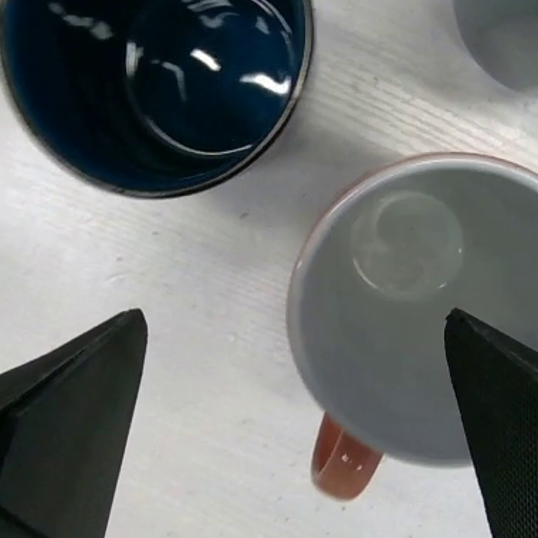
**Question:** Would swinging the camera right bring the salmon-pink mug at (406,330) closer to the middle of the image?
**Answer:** yes

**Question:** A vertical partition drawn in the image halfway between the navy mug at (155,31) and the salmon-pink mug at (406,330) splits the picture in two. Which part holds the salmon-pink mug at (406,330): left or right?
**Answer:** right

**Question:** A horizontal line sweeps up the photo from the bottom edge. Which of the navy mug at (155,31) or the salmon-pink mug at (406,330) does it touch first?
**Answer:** the salmon-pink mug

